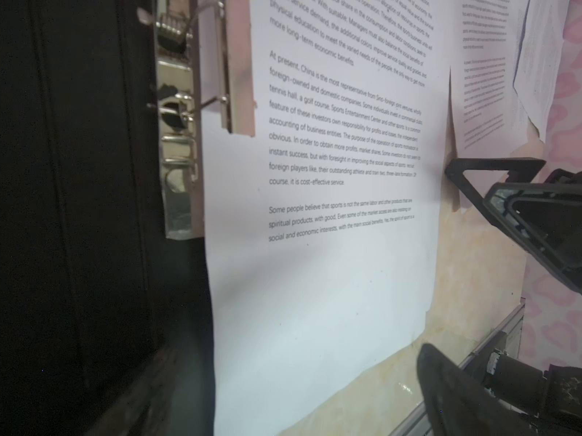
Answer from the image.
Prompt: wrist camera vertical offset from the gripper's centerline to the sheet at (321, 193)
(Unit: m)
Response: 0.037 m up

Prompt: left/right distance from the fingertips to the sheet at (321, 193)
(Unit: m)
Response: 0.017 m to the right

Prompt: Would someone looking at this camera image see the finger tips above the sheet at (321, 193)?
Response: no

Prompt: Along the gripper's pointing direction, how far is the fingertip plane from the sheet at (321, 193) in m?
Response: around 0.068 m

